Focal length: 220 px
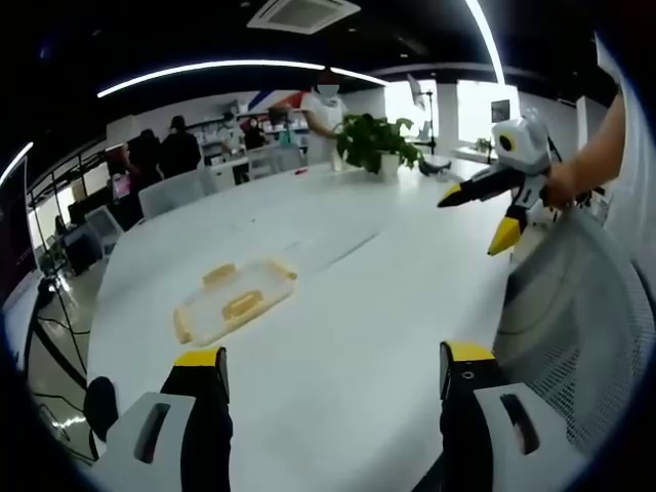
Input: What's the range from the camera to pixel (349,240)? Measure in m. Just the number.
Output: 0.430
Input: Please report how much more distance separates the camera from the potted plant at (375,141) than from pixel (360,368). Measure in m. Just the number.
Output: 0.545
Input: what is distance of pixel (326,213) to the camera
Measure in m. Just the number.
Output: 0.564
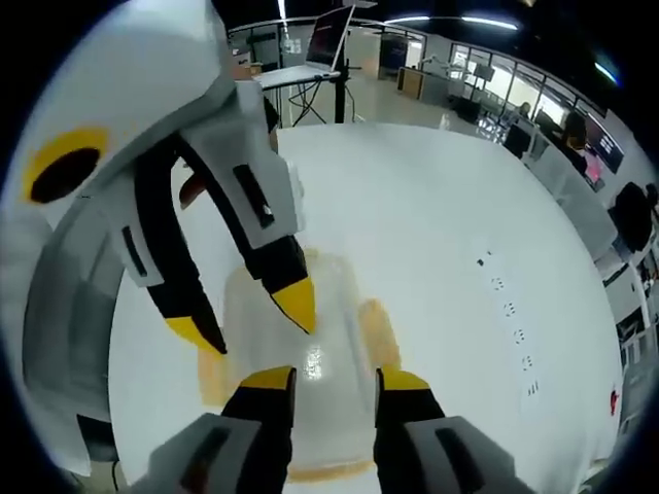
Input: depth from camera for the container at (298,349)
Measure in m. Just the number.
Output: 0.207
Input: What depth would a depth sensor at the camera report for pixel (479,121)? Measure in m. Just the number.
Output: 2.960
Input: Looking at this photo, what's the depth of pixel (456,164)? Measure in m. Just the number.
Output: 0.426
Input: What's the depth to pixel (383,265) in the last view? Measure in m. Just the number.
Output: 0.263
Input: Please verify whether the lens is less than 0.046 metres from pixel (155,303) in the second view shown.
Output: no
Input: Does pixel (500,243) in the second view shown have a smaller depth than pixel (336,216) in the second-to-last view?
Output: yes
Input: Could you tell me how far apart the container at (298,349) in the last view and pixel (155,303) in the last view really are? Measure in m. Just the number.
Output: 0.151
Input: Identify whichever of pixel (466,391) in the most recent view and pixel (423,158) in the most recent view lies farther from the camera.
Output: pixel (423,158) in the most recent view
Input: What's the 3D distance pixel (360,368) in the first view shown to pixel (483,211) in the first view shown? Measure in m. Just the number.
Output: 0.577
